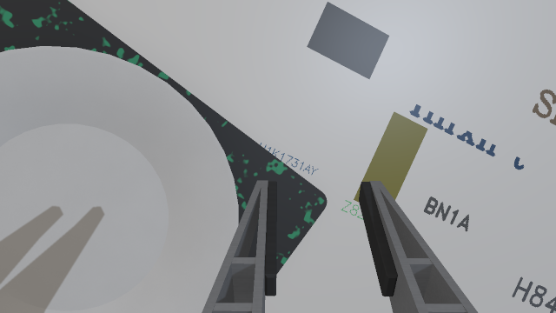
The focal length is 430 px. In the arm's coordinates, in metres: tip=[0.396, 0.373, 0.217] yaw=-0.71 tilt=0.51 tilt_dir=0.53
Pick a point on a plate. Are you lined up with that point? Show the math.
Plate: at (106, 189)
Going straight down, the gripper lands at: (241, 144)
Offset right in the picture ≈ -0.090 m
Offset up in the picture ≈ -0.029 m
Picture right, in the arm's axes = (cos(yaw), sin(yaw)) = (cos(-0.71), sin(-0.71)) = (0.758, -0.652)
Picture up, in the arm's axes = (-sin(yaw), cos(yaw)) = (0.652, 0.758)
Move = offset right × picture right + offset up × picture up = -0.090 × (0.758, -0.652) + (-0.029) × (0.652, 0.758) = (-0.087, 0.037) m
Target = tip + move = (0.396, 0.373) + (-0.087, 0.037) = (0.309, 0.410) m
Distance to move = √((-0.087)² + 0.037²) = 0.095 m
Lined up (within 0.02 m)? 0.095 ≥ 0.02, so no
